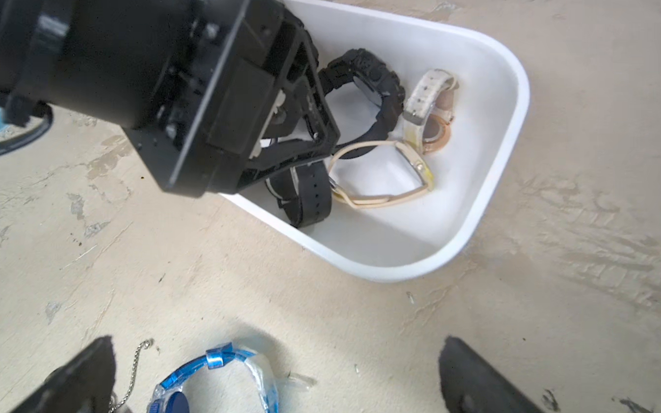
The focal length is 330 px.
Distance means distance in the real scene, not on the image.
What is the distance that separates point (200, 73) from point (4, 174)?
41.9 cm

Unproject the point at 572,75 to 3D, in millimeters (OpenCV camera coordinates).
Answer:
(180, -95, 277)

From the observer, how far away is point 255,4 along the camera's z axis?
9.8 cm

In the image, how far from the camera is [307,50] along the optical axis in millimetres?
126

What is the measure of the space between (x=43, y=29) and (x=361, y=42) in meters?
0.229

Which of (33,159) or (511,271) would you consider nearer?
(511,271)

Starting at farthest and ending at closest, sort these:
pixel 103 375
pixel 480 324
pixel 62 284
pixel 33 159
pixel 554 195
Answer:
pixel 33 159
pixel 62 284
pixel 554 195
pixel 480 324
pixel 103 375

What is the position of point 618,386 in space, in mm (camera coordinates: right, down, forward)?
(144, 85, 205)

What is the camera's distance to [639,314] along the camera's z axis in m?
0.216

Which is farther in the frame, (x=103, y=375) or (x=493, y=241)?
(x=493, y=241)

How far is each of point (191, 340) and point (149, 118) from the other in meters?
0.181

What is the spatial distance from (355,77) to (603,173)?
174mm

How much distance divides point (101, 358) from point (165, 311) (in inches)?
7.20

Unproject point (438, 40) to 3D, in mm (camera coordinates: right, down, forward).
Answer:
(72, -107, 232)

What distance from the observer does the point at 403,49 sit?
9.85 inches

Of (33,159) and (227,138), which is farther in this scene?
(33,159)

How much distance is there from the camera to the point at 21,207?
12.29 inches

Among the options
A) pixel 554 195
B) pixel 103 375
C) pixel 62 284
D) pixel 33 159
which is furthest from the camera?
pixel 33 159

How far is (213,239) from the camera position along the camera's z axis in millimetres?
267

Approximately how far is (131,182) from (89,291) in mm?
99

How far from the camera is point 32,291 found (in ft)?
0.891

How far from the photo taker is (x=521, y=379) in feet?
0.690

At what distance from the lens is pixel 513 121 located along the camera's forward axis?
19.2 cm
